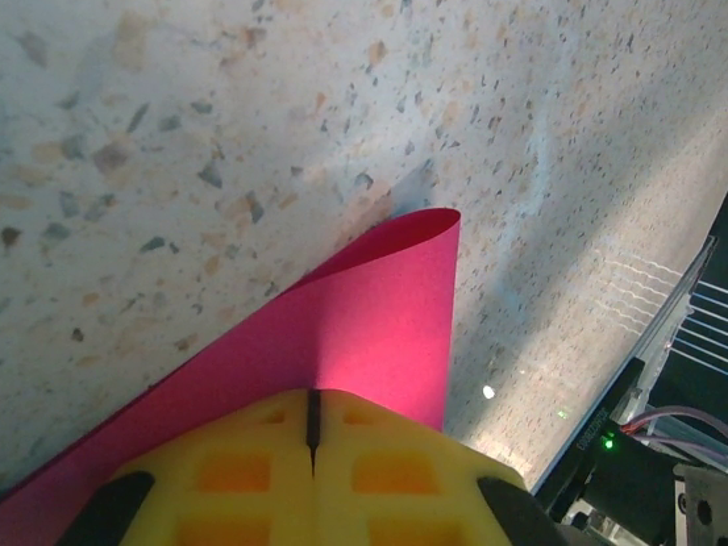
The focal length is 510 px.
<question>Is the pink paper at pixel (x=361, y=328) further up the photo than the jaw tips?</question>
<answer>yes</answer>
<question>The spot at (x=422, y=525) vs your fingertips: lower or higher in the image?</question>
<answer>lower</answer>
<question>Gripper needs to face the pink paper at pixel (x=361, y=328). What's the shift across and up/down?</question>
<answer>right 0.009 m, up 0.014 m</answer>
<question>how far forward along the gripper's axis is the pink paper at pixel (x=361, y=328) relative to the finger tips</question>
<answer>0.008 m</answer>
